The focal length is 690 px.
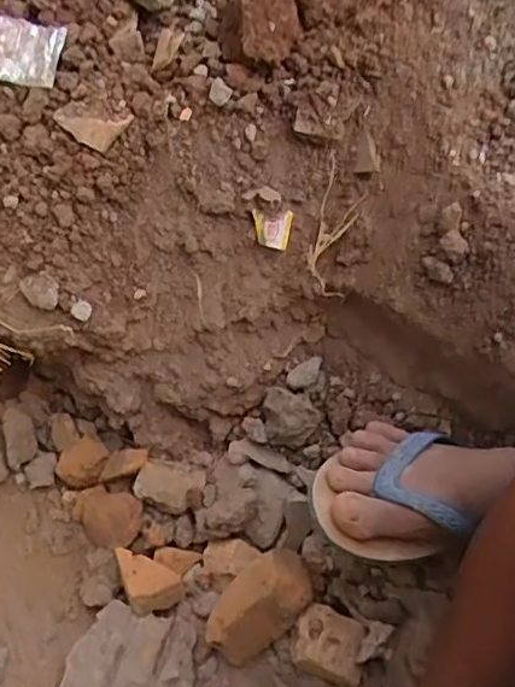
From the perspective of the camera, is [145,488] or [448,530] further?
[145,488]

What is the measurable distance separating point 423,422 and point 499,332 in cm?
12.3

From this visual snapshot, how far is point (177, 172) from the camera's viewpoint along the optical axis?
0.591 meters

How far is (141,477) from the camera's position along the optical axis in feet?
2.296

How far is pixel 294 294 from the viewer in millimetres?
636

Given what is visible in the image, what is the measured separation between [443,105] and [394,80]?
4.7cm

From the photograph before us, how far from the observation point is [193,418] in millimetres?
709

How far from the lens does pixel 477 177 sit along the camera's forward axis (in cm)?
58.8

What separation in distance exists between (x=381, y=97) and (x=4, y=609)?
0.612 meters

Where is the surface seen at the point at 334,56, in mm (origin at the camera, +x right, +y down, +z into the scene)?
(64, -237, 562)

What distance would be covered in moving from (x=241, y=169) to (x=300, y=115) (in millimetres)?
67

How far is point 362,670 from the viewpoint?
63.4 centimetres

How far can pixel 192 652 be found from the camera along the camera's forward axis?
0.667 m

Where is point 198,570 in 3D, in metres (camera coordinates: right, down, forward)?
(-0.058, 0.222, 0.692)

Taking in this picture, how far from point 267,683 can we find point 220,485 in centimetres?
18.9

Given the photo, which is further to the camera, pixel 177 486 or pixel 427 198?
pixel 177 486

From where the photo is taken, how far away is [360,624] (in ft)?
2.097

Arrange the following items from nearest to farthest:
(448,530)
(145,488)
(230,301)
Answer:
1. (448,530)
2. (230,301)
3. (145,488)

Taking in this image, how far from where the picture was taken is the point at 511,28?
0.597 metres

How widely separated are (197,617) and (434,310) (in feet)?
1.216

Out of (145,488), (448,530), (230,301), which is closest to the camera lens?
(448,530)

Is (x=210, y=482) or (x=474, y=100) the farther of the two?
(x=210, y=482)

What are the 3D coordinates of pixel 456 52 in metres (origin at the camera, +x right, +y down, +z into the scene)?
(0.174, -0.255, 0.596)
